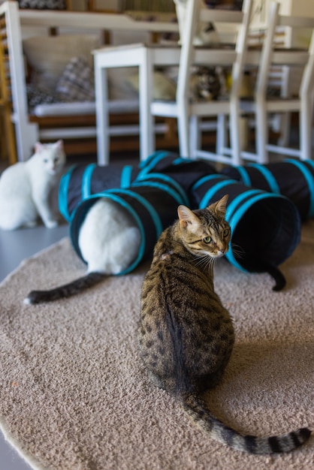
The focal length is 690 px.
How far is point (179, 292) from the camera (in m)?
1.492
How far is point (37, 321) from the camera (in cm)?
174.3
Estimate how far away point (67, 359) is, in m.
1.619
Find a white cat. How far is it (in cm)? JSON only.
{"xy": [99, 248], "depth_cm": 192.4}
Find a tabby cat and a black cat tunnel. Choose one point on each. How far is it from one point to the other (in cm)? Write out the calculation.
Tabby cat: at (194, 323), depth ≈ 147.0 cm
Black cat tunnel: at (129, 176), depth ≈ 224.9 cm
Gap across the image ≈ 41.4 cm
Depth gap = 224.9 - 147.0 = 77.9 cm
Distance = sqrt(gap across the image^2 + depth gap^2) = sqrt(41.4^2 + 77.9^2) = 88.2 cm
